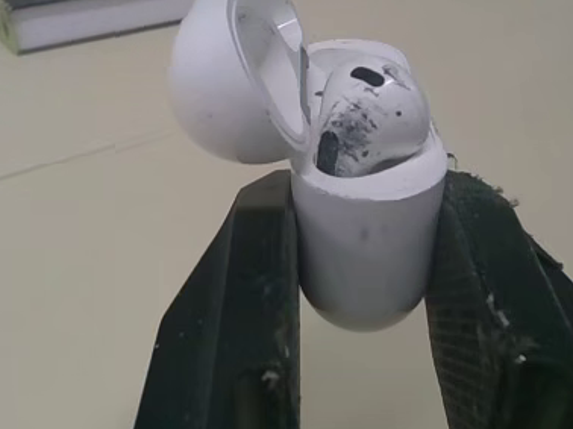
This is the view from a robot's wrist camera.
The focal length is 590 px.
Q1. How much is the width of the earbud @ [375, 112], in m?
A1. 0.014 m

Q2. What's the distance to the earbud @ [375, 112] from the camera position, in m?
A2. 0.074 m

